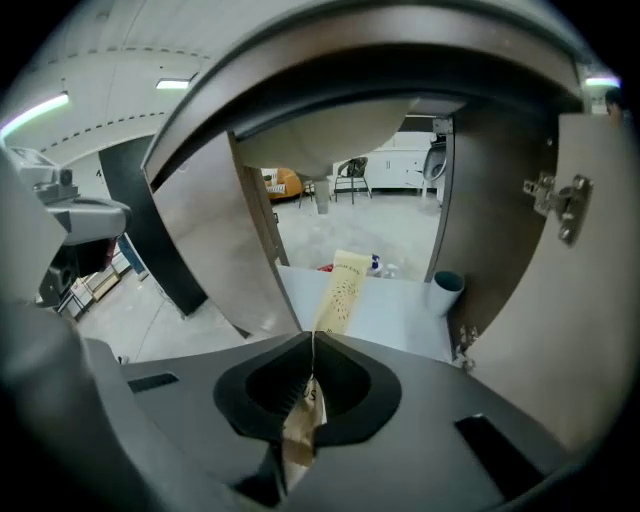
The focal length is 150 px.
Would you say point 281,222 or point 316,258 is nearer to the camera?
point 316,258

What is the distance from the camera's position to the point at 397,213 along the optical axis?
1667 mm

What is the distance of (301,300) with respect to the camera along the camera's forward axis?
0.506m

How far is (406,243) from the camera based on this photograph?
1.127 meters

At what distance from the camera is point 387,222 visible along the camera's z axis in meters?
1.497

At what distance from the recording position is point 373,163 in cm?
213.1

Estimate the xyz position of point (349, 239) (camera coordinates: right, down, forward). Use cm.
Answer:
(27.7, -16.1, 133.7)

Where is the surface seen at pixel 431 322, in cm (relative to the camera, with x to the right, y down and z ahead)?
(31.2, 18.0, 34.5)

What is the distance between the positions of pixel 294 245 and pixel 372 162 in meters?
1.915

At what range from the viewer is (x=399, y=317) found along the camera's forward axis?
38.6cm

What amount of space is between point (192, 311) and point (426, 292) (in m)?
1.254

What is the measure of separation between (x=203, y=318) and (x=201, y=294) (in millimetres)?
176

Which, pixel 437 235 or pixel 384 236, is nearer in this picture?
pixel 437 235

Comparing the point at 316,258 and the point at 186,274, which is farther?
the point at 316,258

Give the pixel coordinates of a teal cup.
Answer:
(446,290)

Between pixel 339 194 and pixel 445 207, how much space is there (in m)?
2.718

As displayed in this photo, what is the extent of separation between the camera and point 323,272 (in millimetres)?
604

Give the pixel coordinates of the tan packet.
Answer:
[341,286]

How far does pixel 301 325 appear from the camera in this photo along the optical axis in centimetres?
42.5
